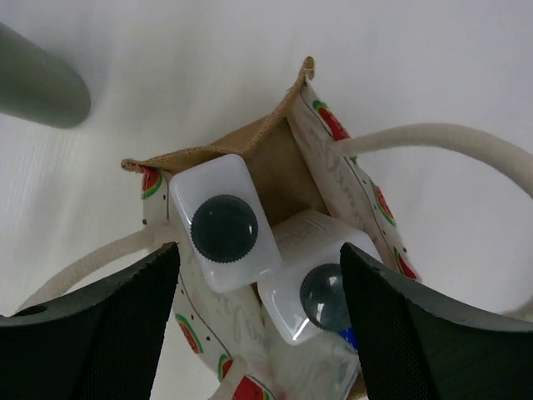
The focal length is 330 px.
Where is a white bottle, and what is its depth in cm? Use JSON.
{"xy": [213, 193], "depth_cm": 18.0}
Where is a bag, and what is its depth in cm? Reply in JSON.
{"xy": [298, 153], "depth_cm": 34.0}
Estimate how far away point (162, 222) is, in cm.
20.2
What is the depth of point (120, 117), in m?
0.328
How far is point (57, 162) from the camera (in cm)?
32.7
